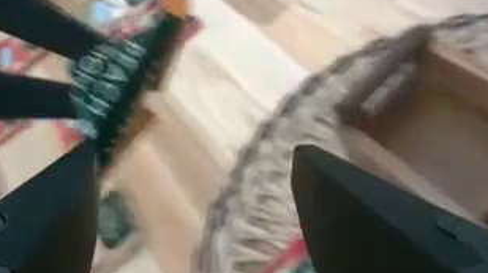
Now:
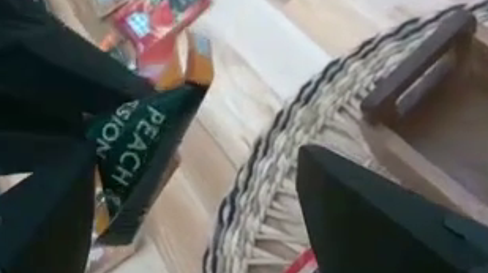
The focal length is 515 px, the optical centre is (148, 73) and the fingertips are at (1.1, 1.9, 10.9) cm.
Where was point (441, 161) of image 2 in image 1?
[407, 158]
